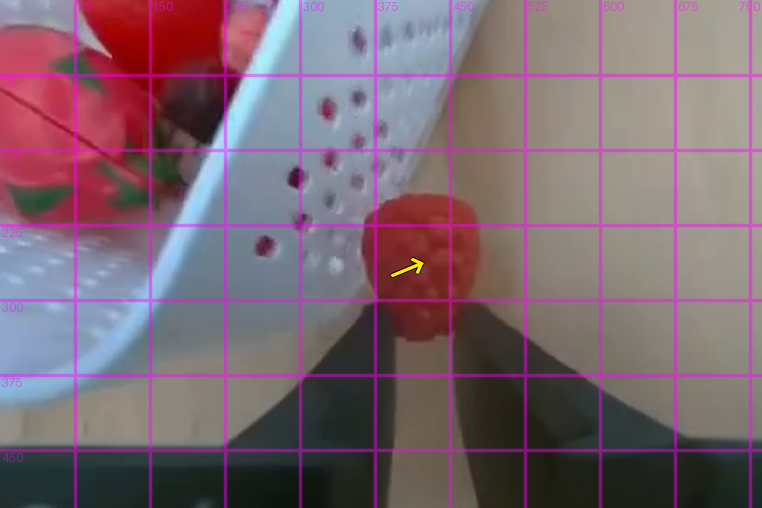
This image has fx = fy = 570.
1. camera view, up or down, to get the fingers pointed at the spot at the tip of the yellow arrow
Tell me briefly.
Up in the wrist-cam view.
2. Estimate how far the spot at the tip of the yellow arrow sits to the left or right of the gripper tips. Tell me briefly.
Best guess: 0.2 cm to the left.
